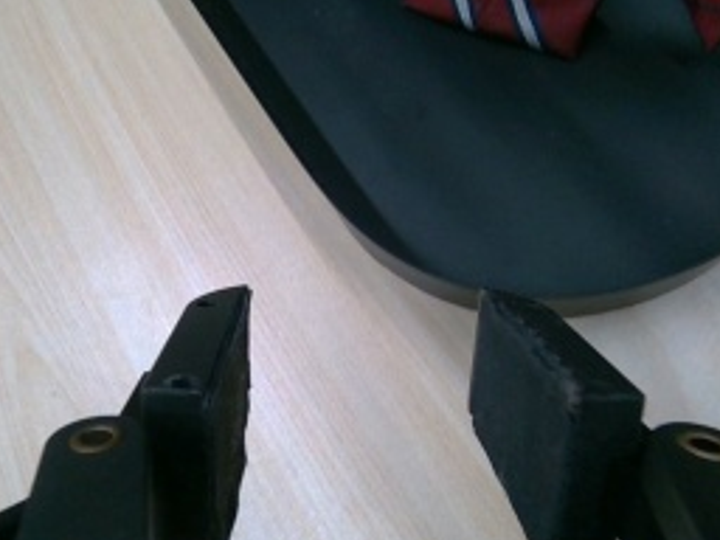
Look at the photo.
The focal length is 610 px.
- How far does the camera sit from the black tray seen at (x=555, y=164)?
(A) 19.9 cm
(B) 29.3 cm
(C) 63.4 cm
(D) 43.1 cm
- (A)
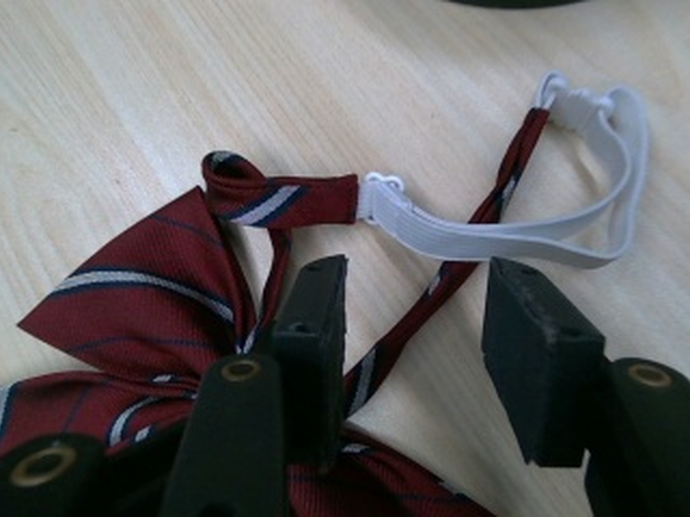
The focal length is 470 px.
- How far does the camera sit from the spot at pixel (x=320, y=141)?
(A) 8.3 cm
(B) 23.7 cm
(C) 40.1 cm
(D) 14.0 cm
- (D)
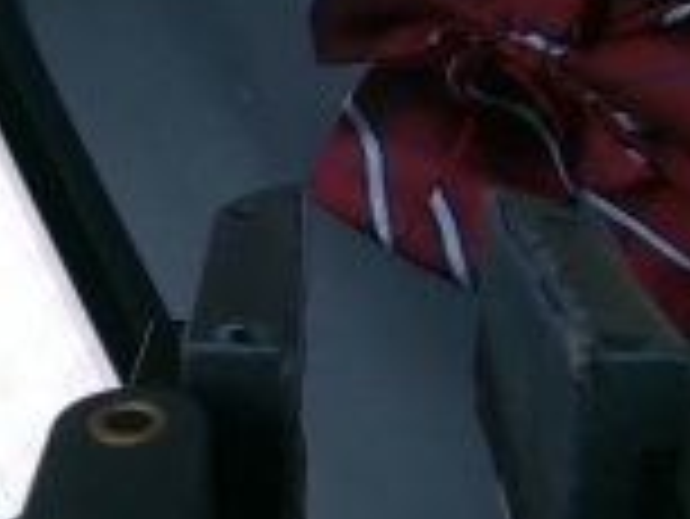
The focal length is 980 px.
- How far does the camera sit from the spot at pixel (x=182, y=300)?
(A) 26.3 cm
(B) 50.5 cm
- (A)
